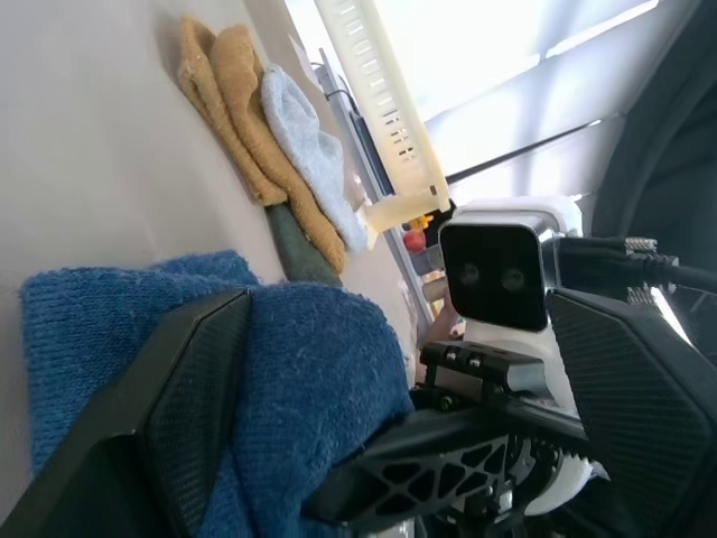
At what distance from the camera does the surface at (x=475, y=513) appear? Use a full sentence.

From where the picture was taken, the surface at (x=475, y=513) is about 14.1 cm away.

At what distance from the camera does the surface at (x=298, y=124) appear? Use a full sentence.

From where the picture was taken, the surface at (x=298, y=124) is about 27.1 cm away.

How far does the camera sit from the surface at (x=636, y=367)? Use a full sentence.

From the lens, the surface at (x=636, y=367) is about 6.8 cm away.

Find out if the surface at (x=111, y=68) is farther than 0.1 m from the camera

Yep

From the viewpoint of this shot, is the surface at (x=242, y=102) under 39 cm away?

Yep

